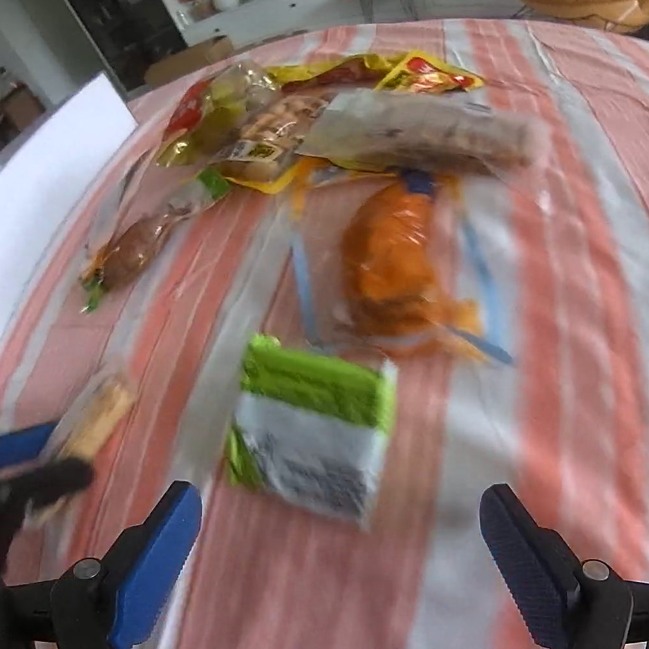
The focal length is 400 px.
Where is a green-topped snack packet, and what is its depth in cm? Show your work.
Pixel: (311, 424)
Edges: (234, 413), (387, 445)
Size in pixels = sqrt((387 - 234)^2 + (445 - 413)^2) = 156 px
Actual size: about 5.2 cm
Distance = focal length * actual size / size in pixels = 400 * 5.2 / 156 = 13.3 cm
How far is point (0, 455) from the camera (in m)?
0.156
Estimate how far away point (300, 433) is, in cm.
12.4
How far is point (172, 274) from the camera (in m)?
0.213
